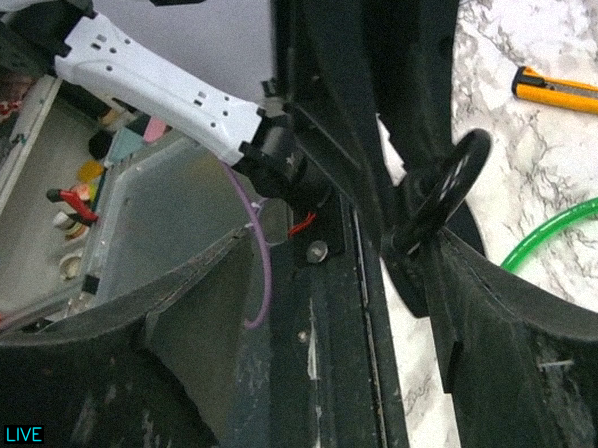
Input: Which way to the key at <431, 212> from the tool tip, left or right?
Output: Right
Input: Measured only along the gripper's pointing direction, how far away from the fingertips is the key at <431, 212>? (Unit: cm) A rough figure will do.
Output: 1 centimetre
